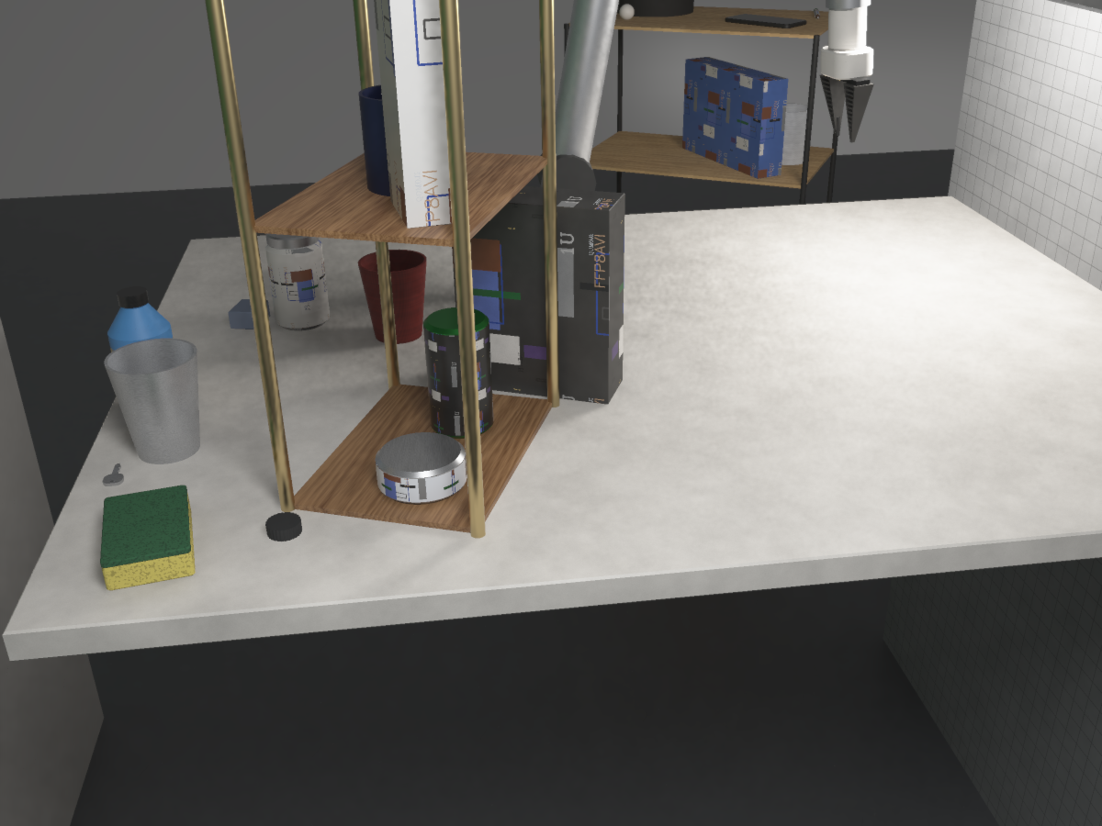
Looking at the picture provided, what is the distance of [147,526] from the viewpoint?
0.98 meters

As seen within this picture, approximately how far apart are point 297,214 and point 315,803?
4.424ft

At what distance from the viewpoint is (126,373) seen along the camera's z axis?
3.538 feet

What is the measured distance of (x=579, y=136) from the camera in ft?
4.65

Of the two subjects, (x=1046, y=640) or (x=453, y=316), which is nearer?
(x=453, y=316)

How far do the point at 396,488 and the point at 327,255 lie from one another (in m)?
0.75

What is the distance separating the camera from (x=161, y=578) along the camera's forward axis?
953 mm

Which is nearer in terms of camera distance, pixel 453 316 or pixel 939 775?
pixel 453 316

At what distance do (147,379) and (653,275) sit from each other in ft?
2.48

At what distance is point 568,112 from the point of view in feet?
4.61

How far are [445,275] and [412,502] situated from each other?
0.63 m

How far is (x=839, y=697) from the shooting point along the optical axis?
220.0 cm

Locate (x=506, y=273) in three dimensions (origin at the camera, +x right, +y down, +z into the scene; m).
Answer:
(-0.047, -0.149, 1.203)

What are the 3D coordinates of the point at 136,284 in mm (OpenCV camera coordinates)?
(-1587, -494, 4321)

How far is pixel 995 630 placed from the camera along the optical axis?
1.87m

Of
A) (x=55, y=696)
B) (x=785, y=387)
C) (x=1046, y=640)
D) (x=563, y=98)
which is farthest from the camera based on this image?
(x=55, y=696)

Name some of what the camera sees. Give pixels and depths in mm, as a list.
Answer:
- box (580, 293): 1187 mm
- can (421, 468): 1038 mm

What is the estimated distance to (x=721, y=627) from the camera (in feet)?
7.87
